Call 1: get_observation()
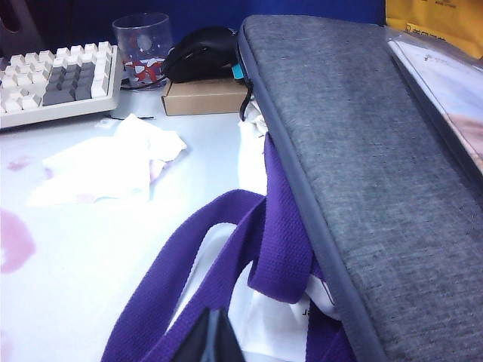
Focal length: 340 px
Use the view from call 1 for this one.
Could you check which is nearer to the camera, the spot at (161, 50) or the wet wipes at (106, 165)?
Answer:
wet wipes at (106, 165)
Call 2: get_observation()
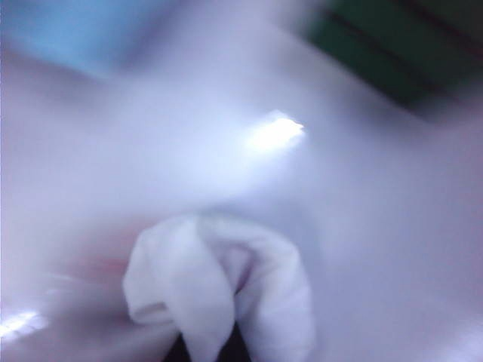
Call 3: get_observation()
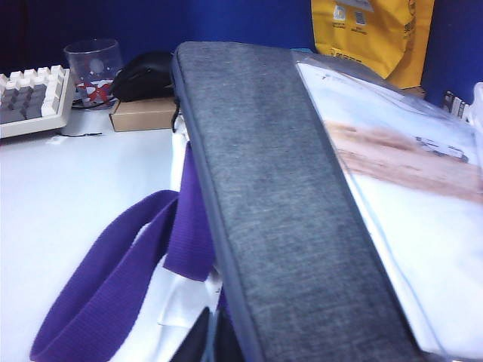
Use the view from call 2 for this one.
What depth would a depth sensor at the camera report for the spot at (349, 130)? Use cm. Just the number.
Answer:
11.4
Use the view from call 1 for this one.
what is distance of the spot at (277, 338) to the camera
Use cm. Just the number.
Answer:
20.7
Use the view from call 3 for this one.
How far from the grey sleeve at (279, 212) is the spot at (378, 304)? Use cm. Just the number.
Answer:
6.9
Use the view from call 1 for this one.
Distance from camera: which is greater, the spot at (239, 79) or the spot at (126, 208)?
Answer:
spot at (239, 79)
